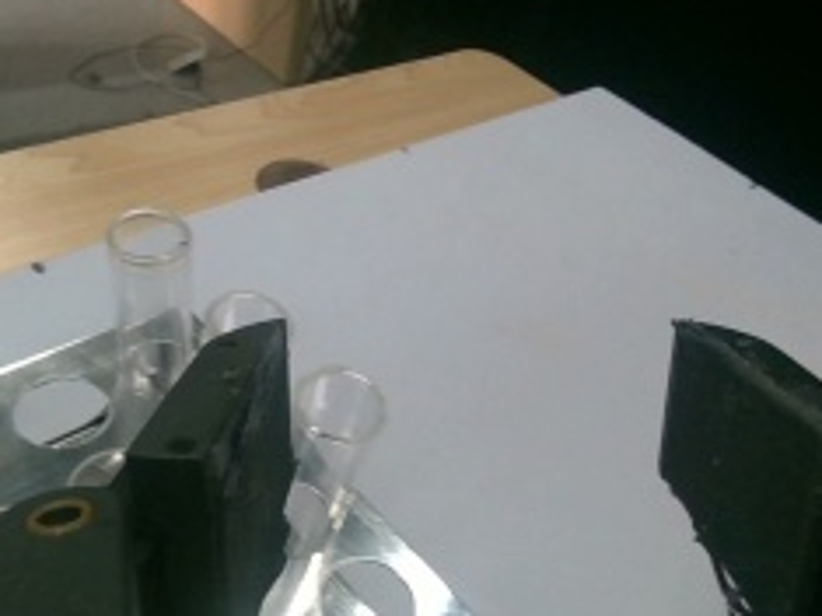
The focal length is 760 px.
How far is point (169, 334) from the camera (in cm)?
14.9
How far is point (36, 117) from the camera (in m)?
1.507
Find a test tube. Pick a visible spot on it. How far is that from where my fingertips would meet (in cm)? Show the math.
Where the fingertips would meet: pixel (470, 410), depth ≈ 11.2 cm
Test tube: pixel (148, 236), depth ≈ 13.9 cm
Ahead = object depth − fingertip depth = 13.9 − 11.2 = 2.7 cm
Right of the fingertips ≈ -5.6 cm
Down from the fingertips ≈ -3.0 cm
Total distance = √(ahead² + right² + down²) = √(2.7² + (-5.6)² + (-3.0)²) = 6.9 cm
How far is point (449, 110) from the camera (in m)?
0.488
